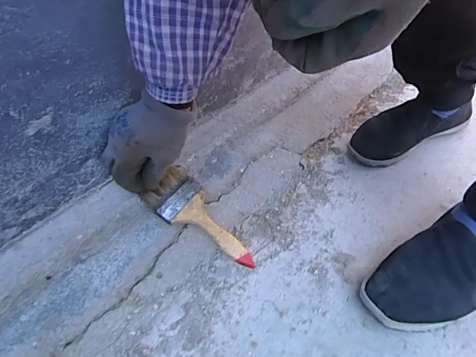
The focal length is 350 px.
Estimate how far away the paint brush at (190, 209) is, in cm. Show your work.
Opposite edges: (163, 176), (254, 267)
Real size across the view ≈ 18.1 cm
Size in the image = √((254 - 163)² + (267 - 176)²) = 129 px
Depth = focal length × real size / size in the image = 350 × 18.1 / 129 = 49.1 cm
